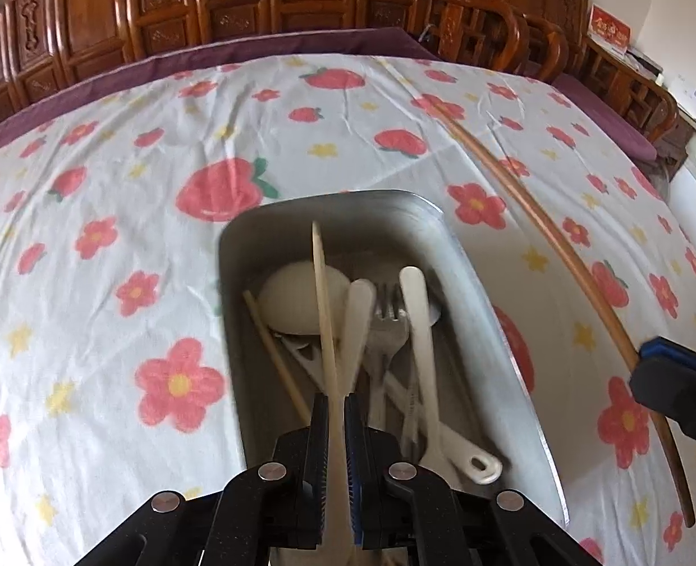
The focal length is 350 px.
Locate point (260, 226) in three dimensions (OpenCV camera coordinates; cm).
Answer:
(-4.7, -3.1, 18.1)

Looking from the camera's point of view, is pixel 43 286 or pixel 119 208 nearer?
pixel 43 286

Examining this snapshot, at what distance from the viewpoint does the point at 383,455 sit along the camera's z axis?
3.30 inches

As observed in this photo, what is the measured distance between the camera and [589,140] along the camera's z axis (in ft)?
1.369

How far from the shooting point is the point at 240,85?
1.216 feet

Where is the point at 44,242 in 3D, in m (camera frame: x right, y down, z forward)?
(-0.270, -0.046, 0.220)

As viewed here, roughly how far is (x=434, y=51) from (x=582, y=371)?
38.10 inches

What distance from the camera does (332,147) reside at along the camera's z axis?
0.299 m

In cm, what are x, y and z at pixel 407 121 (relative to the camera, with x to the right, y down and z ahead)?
(6.5, -17.6, 34.2)

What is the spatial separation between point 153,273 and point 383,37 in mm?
996

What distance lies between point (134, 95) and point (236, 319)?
0.422 meters

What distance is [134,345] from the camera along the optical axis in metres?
0.180

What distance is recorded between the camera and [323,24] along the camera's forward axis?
870 mm

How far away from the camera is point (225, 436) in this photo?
0.159 meters

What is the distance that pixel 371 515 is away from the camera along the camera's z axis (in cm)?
6.5

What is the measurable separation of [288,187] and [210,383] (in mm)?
160

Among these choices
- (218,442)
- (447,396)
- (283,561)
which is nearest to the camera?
(283,561)

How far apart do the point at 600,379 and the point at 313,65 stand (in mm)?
494

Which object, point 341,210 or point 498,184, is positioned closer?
point 341,210

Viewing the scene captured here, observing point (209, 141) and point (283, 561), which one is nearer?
point (283, 561)

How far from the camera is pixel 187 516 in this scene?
5.8cm

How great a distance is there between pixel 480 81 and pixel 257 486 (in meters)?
0.590

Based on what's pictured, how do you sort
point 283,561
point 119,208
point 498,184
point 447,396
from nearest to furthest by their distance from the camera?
point 283,561 → point 447,396 → point 119,208 → point 498,184
